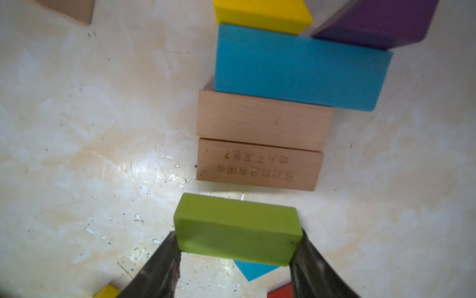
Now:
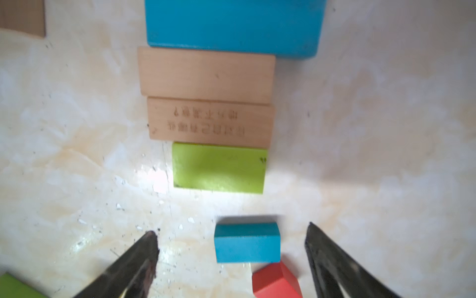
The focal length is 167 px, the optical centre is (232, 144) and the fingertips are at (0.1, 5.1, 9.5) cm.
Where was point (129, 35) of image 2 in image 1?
[189, 40]
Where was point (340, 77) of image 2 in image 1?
[385, 116]
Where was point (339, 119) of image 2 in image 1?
[377, 153]
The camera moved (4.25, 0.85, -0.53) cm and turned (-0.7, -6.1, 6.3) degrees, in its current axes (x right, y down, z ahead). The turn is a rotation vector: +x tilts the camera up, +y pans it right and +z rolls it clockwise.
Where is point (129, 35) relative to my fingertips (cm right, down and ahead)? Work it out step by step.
Match in image 1: (189, 40)
Lens distortion: small
Corrected for the turn = (189, 40) rotated by (0.7, 6.1, -6.3) degrees = (196, 44)
Parallax in x = 196 − 129 = 67 px
Pixels from centre = 196 − 232 = -36 px
Depth = (focal length × move right − pixels from centre × move ahead) ÷ parallax = (167 × 4.25 − (-36) × (-0.53)) ÷ 67 = (709.75 − 19.08) ÷ 67 = 690.67 ÷ 67 = 10.3 cm
Right of the camera ≈ -6.4 cm
Down from the camera ≈ -6.3 cm
Offset = (right, down, depth) − fingertips = (-6.4, -6.3, 10.3) − (0.1, 5.1, 9.5) = (-6.5, -11.4, 0.8) cm
If I closed now, would that point be between the fingertips? no
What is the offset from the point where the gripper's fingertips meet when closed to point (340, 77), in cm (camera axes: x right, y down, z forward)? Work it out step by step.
Match in image 1: (385, 116)
Lens distortion: small
Corrected for the turn = (385, 116) rotated by (0.7, 6.1, -6.3) degrees = (417, 91)
Parallax in x = 417 − 340 = 77 px
Pixels from centre = 417 − 232 = 185 px
Depth = (focal length × move right − pixels from centre × move ahead) ÷ parallax = (167 × 4.25 − 185 × (-0.53)) ÷ 77 = (709.75 − (-98.05)) ÷ 77 = 807.8 ÷ 77 = 10.5 cm
Right of the camera ≈ 6.8 cm
Down from the camera ≈ -3.9 cm
Offset = (right, down, depth) − fingertips = (6.8, -3.9, 10.5) − (0.1, 5.1, 9.5) = (6.7, -9.0, 1.0) cm
If I closed now, would that point be between the fingertips? no
